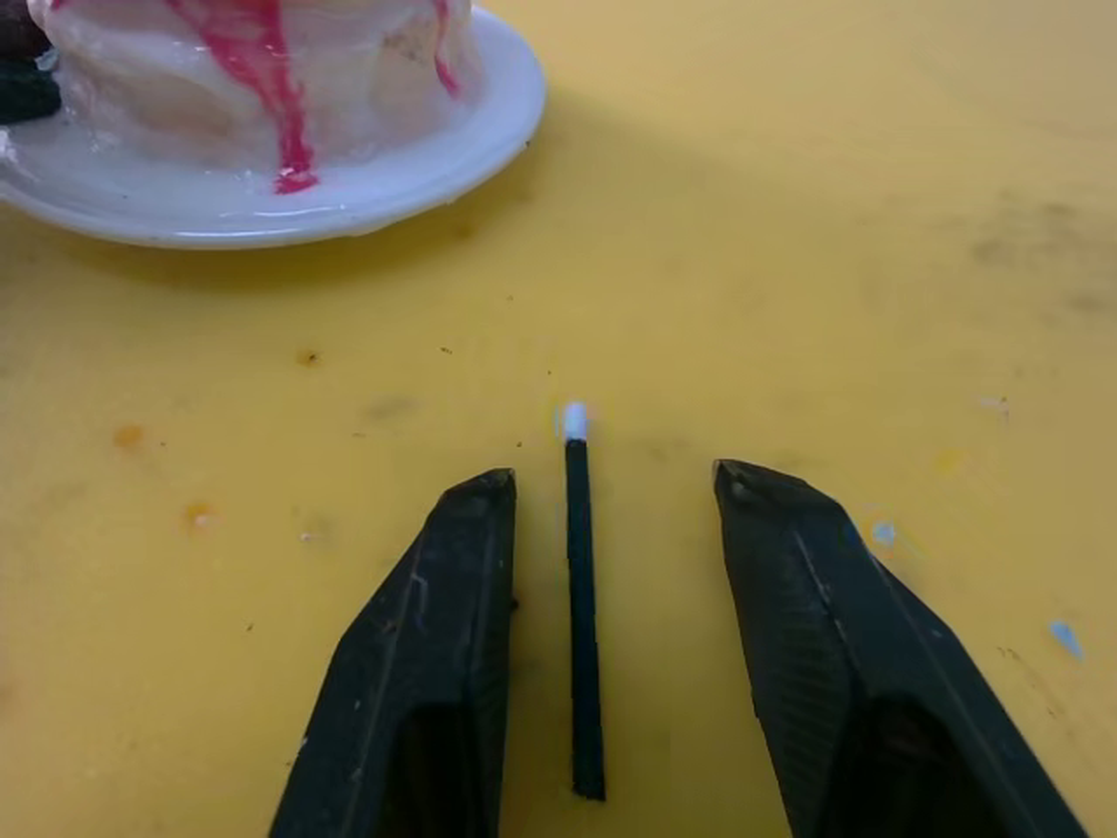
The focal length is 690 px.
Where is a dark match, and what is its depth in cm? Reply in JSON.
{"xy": [580, 610], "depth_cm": 9.3}
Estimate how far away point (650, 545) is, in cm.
10.0
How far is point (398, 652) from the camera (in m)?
0.063
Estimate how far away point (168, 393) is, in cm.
11.2
